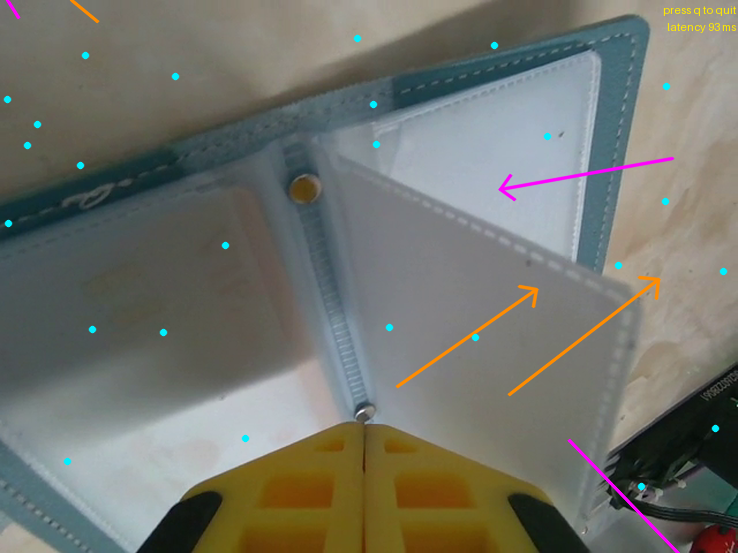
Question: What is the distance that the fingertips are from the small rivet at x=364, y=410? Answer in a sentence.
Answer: The separation between the fingertips and the small rivet at x=364, y=410 measures 0.033 m.

